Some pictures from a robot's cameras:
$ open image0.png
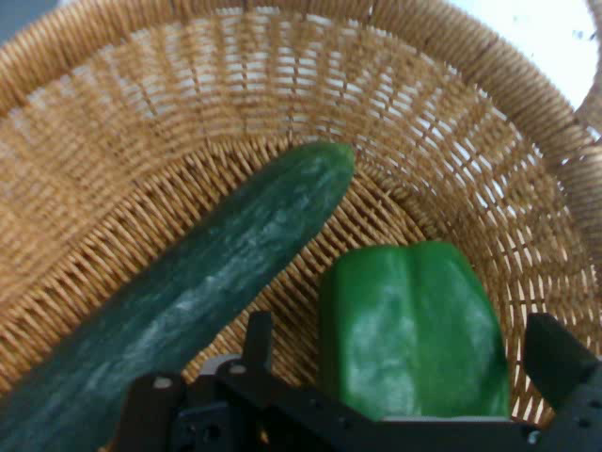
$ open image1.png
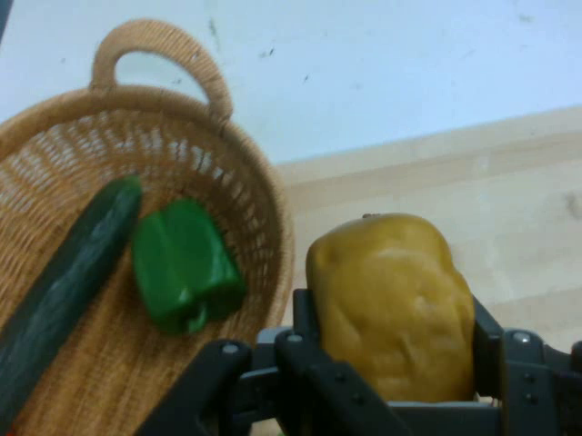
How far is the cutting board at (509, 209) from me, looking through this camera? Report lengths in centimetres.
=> 41.9 centimetres
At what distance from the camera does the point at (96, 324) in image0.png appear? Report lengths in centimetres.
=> 19.6 centimetres
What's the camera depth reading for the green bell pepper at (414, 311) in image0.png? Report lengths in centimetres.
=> 19.6 centimetres
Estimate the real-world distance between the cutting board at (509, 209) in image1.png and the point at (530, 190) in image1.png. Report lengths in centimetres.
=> 2.3 centimetres
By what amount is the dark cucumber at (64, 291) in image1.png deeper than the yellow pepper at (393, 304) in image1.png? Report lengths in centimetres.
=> 21.8 centimetres
